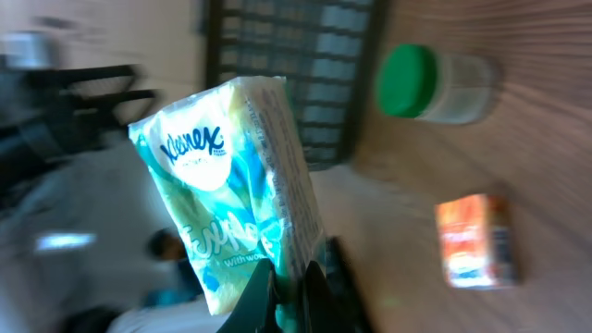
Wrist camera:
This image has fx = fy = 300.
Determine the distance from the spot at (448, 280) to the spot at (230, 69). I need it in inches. 14.5 in
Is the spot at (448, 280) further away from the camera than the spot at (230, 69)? nope
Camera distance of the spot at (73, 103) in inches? 11.0 in
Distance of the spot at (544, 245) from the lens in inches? 8.6 in
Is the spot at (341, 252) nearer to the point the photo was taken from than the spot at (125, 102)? nope
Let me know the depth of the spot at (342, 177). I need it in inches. 23.4 in
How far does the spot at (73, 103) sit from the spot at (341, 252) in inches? 18.5 in
